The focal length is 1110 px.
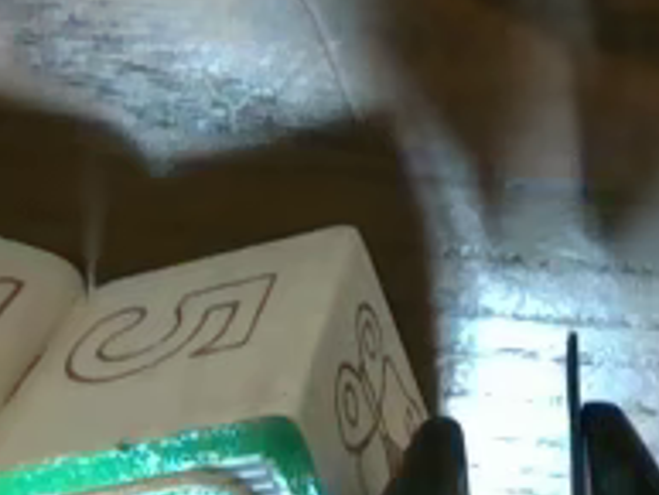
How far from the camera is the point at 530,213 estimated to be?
109 millimetres

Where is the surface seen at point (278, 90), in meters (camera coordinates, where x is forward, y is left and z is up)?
(0.108, 0.005, 0.015)

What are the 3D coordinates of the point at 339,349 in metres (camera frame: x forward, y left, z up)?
(0.100, -0.001, -0.009)

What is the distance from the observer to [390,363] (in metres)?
0.112

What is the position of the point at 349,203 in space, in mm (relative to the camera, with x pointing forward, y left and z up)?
(112, -2, 5)

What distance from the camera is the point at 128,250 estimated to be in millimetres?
119

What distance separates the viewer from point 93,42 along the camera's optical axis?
0.356 ft

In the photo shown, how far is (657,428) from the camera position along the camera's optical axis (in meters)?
0.118

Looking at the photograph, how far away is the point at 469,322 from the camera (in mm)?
116

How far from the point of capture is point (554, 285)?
11.2cm

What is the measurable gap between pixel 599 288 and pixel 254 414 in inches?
1.58

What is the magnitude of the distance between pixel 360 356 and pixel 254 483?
0.059ft

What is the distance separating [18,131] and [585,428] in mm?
62

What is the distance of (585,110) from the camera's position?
0.337ft

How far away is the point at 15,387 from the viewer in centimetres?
10.6

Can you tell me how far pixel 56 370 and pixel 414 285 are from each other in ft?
0.114
